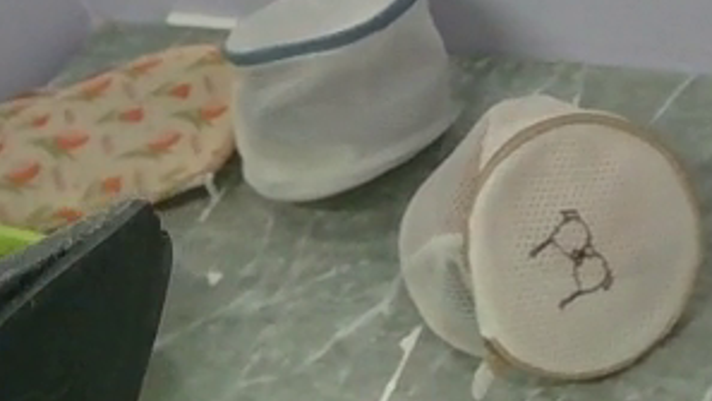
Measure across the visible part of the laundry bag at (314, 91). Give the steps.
Real size ≈ 16.9 cm
Endpoints: (233, 120), (444, 47)
Size in pixels = √((444 - 233)² + (120 - 47)²) = 223 px
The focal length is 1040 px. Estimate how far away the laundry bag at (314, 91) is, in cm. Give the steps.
Distance from the camera = focal length × real size / size in pixels = 1040 × 16.9 / 223 = 78.8 cm
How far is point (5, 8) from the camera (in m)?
1.009
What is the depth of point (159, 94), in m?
0.887
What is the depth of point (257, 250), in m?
0.798
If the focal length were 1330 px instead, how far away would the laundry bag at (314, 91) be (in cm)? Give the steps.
Distance from the camera = focal length × real size / size in pixels = 1330 × 16.9 / 223 = 100.8 cm
